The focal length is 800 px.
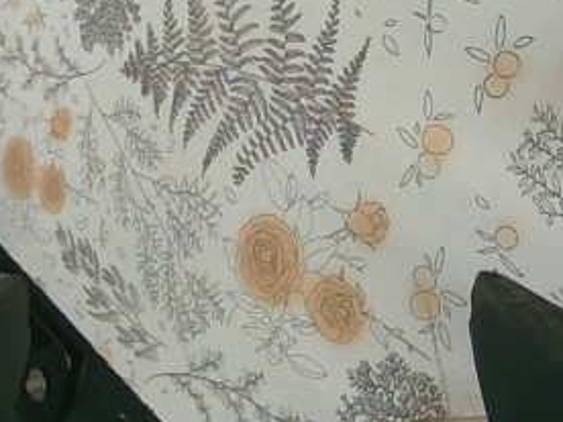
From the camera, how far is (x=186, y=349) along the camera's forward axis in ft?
1.288

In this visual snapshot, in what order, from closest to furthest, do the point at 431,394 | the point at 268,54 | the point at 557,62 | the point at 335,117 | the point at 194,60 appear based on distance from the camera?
the point at 557,62 < the point at 431,394 < the point at 335,117 < the point at 268,54 < the point at 194,60

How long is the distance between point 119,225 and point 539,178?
233mm

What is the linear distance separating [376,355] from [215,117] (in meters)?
0.132

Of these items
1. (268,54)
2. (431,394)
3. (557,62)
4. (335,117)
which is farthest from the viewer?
(268,54)

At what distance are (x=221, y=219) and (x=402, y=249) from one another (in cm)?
9.9

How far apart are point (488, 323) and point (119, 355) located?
319mm

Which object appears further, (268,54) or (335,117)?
(268,54)

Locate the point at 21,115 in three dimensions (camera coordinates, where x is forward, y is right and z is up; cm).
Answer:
(48.5, -16.0, 5.9)

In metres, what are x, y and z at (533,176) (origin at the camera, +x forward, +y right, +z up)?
(0.267, 0.083, 0.012)

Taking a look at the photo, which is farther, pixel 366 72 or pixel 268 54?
pixel 268 54

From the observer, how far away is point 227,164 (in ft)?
1.194

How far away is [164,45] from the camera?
0.389 m

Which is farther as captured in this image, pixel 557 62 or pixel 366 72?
pixel 366 72

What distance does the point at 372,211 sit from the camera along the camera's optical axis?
0.312m

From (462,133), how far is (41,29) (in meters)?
0.283

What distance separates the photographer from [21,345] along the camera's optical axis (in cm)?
14.4

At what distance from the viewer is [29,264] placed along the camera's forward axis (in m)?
0.487

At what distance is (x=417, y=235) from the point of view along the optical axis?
0.299 meters

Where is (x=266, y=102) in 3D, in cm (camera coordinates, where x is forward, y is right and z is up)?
(34.6, -0.7, 4.7)

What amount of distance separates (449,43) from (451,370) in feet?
0.383

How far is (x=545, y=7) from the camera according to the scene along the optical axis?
0.852 feet

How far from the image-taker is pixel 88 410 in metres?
0.456
